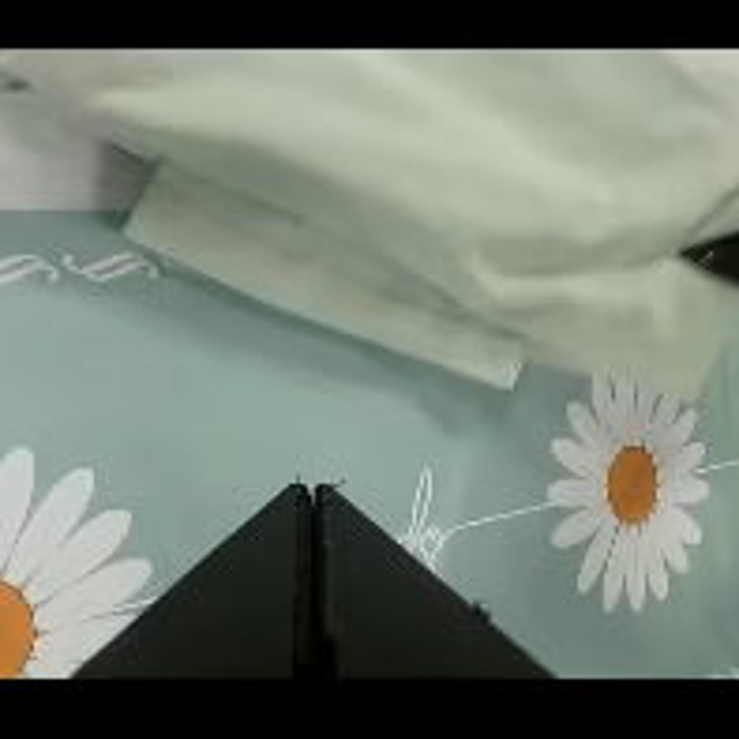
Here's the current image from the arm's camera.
### How far into the scene is the point at [632, 639], counting from the camera? (in centimetres) Roughly is fine.
about 45 cm

### Camera-wise, the point at [129, 320] or the point at [493, 508], which is closer?
the point at [129, 320]

### Determine the distance from the point at [148, 196] to the point at [632, 639]. (in centimetres) Roughly is fine.
about 31 cm

### I need to know if the point at [482, 527] is closer than 30 cm to the camera. Yes or no?
no

### How far does the point at [54, 512] lie from the point of view of this shot? (in centimetres) Roughly is fine.
about 29 cm

### Do you think the point at [620, 605] or the point at [148, 196] is closer to the camera?
the point at [148, 196]

